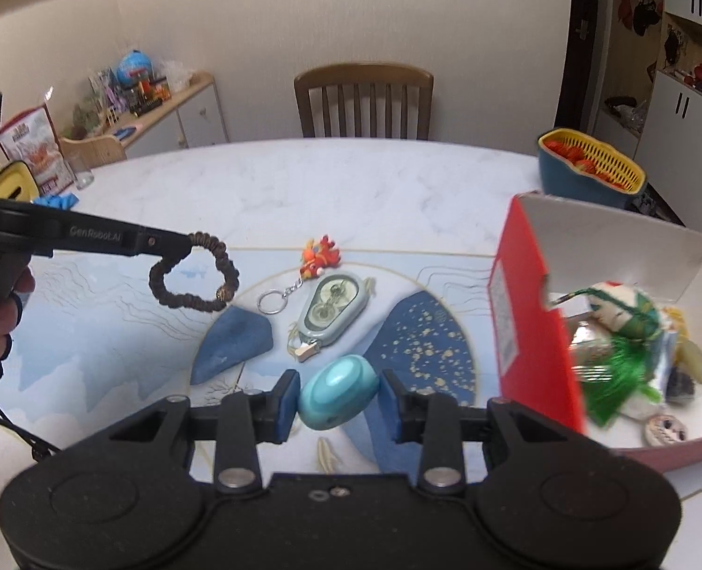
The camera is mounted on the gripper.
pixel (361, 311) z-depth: 328 millimetres
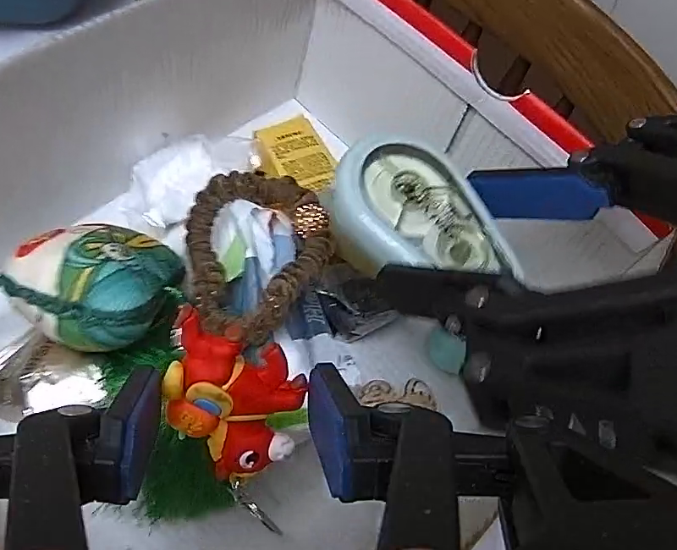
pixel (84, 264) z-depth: 195 millimetres
